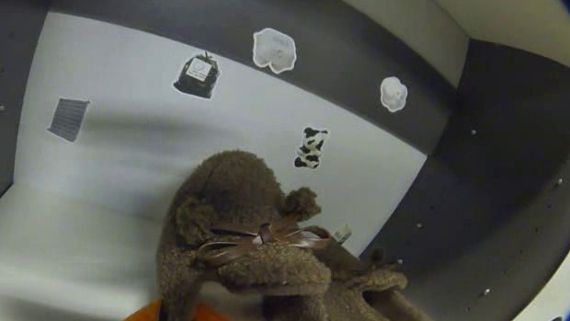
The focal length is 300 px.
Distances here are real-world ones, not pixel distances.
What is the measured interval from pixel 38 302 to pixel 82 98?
18.9cm

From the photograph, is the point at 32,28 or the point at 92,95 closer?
the point at 32,28

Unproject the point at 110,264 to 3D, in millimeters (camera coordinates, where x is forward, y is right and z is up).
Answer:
(187, -130, -95)

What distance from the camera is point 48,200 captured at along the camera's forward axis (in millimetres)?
206

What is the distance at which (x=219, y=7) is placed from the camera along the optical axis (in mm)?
215

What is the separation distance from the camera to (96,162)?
227 mm

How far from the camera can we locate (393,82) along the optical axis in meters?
0.327

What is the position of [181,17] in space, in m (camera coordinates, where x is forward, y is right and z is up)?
(0.206, -0.074, 0.135)

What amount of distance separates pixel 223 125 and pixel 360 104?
0.158 meters

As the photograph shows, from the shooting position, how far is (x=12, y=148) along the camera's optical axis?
175 millimetres

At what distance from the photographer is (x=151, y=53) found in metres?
0.208

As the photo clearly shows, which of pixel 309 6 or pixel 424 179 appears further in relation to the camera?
pixel 424 179

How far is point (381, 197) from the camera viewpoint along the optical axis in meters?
0.403

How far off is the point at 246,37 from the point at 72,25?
0.491 ft

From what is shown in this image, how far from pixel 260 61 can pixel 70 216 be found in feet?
0.782

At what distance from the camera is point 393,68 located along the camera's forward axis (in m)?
0.319

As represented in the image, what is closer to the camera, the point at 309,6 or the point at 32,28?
the point at 32,28

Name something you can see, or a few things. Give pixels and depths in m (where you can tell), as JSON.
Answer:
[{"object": "fuzzy brown shoe", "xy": [245, 236]}, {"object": "white shelf", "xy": [29, 287], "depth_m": 0.120}]
